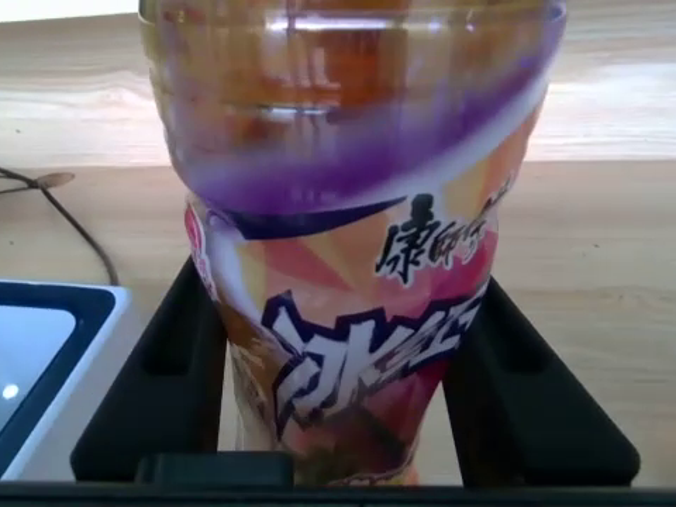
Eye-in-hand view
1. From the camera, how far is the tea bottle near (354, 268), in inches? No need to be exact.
3 in
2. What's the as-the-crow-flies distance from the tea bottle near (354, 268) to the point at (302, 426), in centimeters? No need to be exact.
4 cm
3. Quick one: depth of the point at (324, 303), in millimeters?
74 mm
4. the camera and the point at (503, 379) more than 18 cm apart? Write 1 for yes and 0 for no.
0
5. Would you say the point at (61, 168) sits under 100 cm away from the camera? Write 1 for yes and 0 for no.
1
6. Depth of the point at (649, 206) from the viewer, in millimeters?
378 mm
